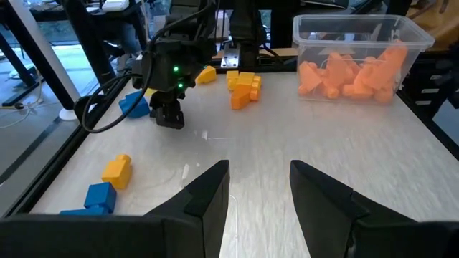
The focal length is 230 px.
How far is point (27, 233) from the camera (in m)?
0.036
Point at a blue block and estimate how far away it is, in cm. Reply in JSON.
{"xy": [101, 196], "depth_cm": 34.7}
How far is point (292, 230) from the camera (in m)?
0.325
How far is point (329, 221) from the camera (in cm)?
6.8
